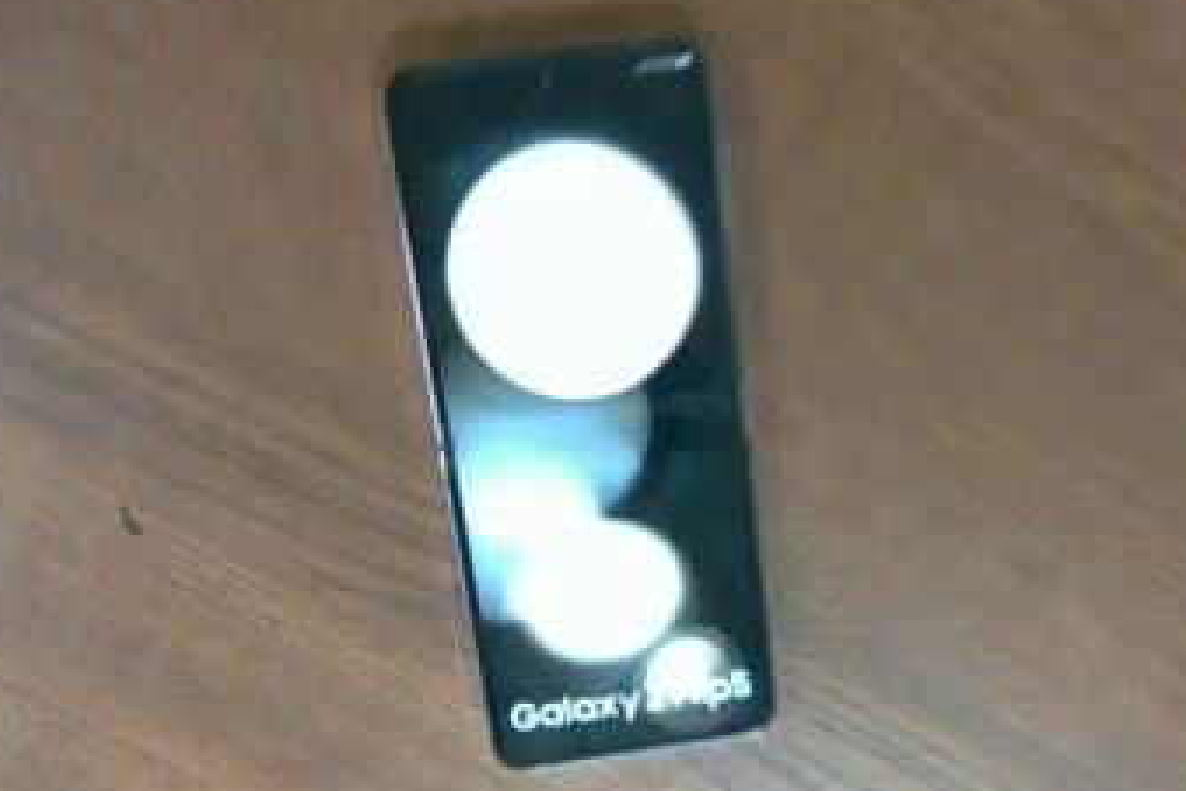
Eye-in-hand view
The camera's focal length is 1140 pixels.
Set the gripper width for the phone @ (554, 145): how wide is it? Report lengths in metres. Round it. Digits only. 0.07
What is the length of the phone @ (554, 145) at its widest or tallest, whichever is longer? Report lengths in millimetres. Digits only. 164
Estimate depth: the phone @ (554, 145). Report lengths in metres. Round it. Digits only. 0.25
